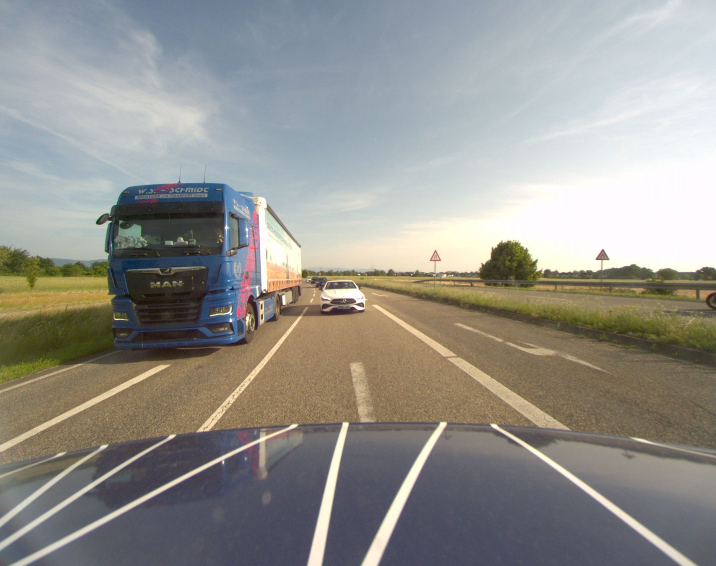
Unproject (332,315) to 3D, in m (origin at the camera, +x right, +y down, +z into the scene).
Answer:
(-1.13, 1.40, 12.34)

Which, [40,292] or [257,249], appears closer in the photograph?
[257,249]

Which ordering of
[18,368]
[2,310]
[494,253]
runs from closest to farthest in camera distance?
[18,368] → [2,310] → [494,253]

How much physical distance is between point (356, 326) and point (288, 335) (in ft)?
7.36

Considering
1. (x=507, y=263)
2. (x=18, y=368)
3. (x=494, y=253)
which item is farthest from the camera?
(x=494, y=253)

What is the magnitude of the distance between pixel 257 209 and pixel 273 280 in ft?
8.26

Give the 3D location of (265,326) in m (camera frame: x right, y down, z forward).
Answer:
(-2.78, 1.28, 8.46)

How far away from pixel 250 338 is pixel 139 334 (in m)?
2.31

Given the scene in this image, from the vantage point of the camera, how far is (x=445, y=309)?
1332 cm

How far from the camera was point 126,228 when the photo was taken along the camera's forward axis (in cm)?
543

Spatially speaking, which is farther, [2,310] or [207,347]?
[2,310]

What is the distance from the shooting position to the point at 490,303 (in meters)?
11.9

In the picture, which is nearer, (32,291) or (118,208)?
(118,208)

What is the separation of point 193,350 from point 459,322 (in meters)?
7.89

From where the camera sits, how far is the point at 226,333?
5700 mm

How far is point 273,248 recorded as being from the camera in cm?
999

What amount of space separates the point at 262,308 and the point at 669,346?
881cm

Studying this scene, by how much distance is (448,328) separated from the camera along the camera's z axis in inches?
353

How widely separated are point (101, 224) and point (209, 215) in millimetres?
1920

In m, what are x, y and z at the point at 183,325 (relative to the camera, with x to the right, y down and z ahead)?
(-3.41, 0.82, 5.48)

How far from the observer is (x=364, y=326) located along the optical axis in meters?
9.63

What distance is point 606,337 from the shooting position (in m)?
6.62

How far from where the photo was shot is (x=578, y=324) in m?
7.63
